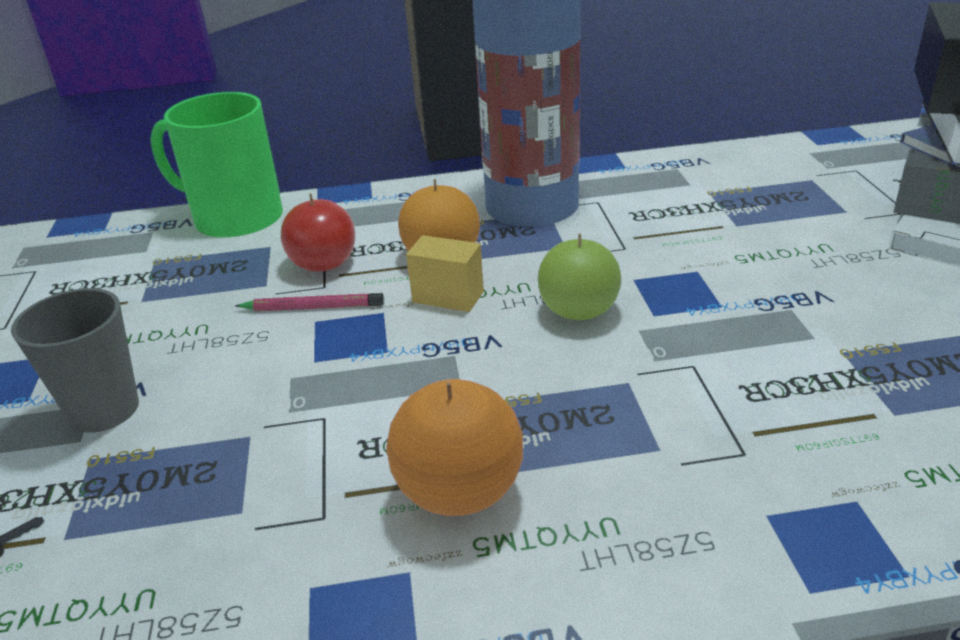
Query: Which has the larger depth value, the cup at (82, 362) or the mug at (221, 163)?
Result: The mug is the farther one.
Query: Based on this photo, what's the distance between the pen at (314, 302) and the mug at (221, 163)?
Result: Roughly 0.172 m.
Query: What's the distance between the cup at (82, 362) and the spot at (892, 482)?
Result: My estimate is 0.494 m.
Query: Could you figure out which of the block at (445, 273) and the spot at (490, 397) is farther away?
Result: The block at (445, 273) is further away.
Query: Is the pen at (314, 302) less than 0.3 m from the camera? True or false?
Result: False
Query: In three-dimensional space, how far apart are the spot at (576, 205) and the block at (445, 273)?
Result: They're about 0.192 m apart.
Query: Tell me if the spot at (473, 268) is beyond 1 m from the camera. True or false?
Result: False
